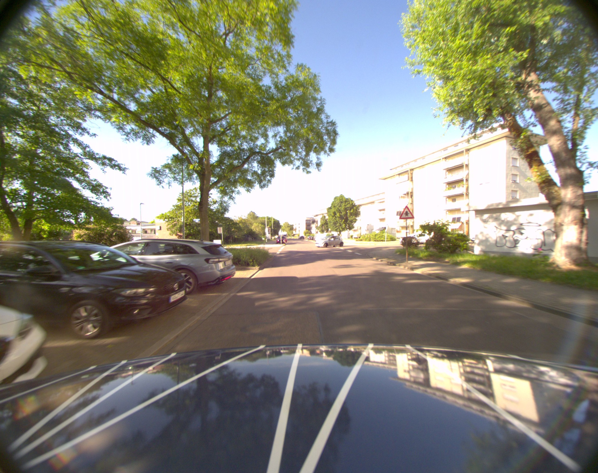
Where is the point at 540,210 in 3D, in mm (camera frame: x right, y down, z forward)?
(10350, -1238, 9056)

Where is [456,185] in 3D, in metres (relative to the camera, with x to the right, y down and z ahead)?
(32.73, -11.25, 44.01)

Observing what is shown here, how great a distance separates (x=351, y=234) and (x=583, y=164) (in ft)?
215

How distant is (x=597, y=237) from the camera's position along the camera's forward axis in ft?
25.1

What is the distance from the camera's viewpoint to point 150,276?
14.3 ft

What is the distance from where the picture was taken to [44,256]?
11.9 feet

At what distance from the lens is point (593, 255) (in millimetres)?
7723

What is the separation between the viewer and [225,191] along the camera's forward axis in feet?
36.9

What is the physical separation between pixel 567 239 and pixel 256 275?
11.3 metres

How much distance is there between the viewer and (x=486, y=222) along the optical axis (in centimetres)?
1107

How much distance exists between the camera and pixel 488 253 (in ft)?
36.1

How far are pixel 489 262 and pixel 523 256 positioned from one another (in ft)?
6.38

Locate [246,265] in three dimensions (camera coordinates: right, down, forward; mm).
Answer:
(-2734, 1369, 10804)

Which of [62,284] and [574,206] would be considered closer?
[62,284]

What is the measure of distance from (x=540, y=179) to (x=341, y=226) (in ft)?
142

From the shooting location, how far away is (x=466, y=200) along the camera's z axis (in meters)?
41.0

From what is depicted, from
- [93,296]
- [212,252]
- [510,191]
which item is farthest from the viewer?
[510,191]

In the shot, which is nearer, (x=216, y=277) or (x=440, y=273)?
(x=216, y=277)

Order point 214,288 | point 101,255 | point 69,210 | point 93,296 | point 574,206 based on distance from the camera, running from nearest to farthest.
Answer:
point 93,296 → point 101,255 → point 214,288 → point 574,206 → point 69,210

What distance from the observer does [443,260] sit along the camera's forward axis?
38.4 feet

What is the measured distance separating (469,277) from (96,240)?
2582 cm

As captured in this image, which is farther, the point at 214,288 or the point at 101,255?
the point at 214,288

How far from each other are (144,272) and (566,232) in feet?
40.7
